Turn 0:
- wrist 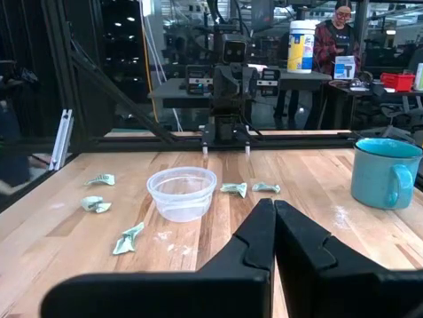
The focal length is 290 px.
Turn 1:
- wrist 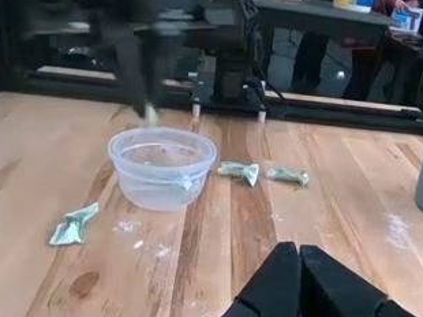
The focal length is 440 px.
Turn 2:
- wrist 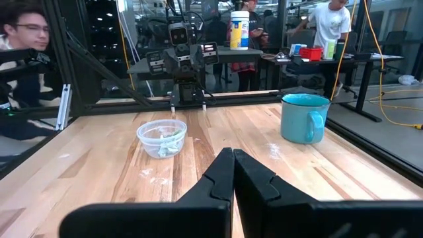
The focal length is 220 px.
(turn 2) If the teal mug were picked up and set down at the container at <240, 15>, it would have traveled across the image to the left.
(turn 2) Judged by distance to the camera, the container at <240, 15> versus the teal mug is farther.
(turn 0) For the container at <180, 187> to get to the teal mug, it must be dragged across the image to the right.
